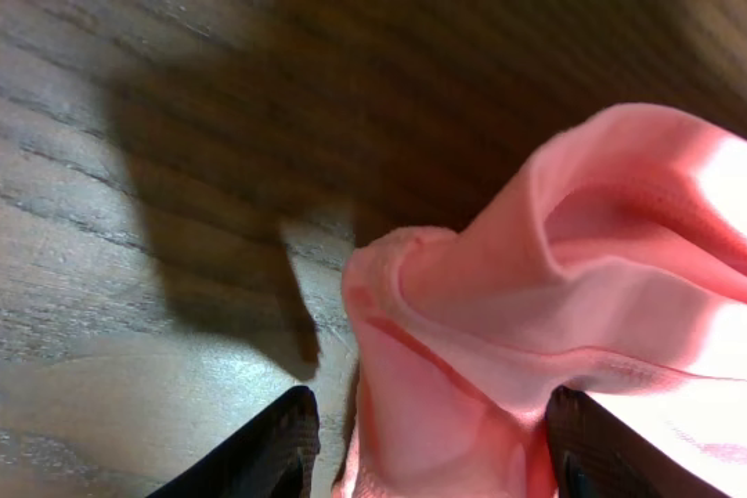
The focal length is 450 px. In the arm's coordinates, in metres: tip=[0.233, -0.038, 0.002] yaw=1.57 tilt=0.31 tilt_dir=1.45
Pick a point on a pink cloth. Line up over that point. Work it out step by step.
Pink cloth: at (653, 281)
Spot straight below the gripper: (429, 408)
Offset right in the picture ≈ 0.051 m
Offset up in the picture ≈ 0.023 m
Picture right, in the arm's axes = (cos(yaw), sin(yaw)) = (cos(1.57), sin(1.57)) = (0.001, 1.000)
Picture up, in the arm's axes = (-sin(yaw), cos(yaw)) = (-1.000, 0.001)
Move = offset right × picture right + offset up × picture up = 0.051 × (0.001, 1.000) + 0.023 × (-1.000, 0.001) = (-0.023, 0.051) m
New position = tip + move = (0.233, -0.038) + (-0.023, 0.051) = (0.210, 0.013) m
Distance to move = √((-0.023)² + 0.051²) = 0.056 m
Already lined up (within 0.02 m)? 0.056 ≥ 0.02, so no
